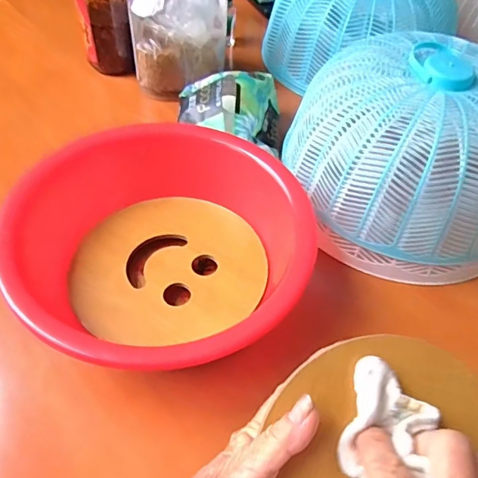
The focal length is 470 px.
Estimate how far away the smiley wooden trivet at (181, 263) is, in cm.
39.8
